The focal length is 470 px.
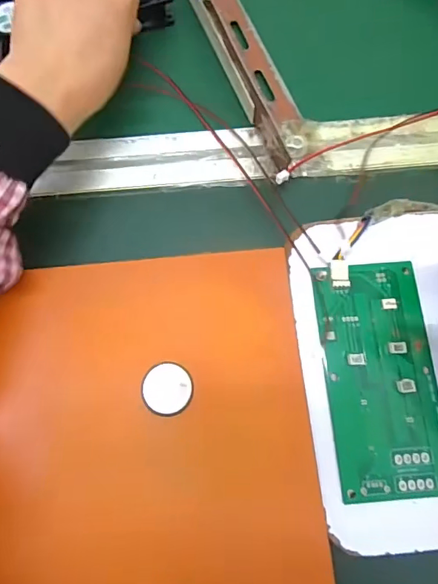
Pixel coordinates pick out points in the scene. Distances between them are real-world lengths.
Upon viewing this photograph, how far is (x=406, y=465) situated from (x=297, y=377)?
0.076 metres

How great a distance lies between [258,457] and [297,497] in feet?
0.096

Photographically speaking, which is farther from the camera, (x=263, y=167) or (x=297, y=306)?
(x=263, y=167)

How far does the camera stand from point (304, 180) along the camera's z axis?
1.096 feet

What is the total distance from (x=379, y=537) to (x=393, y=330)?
11.4cm

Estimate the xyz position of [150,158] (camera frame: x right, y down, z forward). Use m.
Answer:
(-0.051, -0.100, 0.339)

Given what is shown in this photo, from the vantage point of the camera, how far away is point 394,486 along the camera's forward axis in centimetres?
27.6

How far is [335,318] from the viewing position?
11.60 inches

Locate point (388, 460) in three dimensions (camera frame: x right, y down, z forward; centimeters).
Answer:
(9.6, 9.4, 27.8)

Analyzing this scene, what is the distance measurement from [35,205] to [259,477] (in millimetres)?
234

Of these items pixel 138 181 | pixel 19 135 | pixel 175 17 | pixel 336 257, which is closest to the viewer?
pixel 19 135

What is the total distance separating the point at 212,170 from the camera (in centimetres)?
33.6

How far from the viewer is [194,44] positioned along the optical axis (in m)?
0.371

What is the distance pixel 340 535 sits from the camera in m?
0.274

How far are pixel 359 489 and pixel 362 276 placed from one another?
123 millimetres

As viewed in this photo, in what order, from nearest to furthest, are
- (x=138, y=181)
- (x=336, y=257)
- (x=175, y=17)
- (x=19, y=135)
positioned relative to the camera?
(x=19, y=135) → (x=336, y=257) → (x=138, y=181) → (x=175, y=17)

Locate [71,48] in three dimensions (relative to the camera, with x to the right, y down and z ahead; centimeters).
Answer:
(-9.0, -14.8, 26.8)

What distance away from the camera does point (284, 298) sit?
29.8cm

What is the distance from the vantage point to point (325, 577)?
26.2cm

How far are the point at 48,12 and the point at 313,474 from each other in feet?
1.027

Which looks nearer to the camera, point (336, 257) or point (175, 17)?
point (336, 257)

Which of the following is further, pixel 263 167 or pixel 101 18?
pixel 263 167

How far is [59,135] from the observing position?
0.913 ft
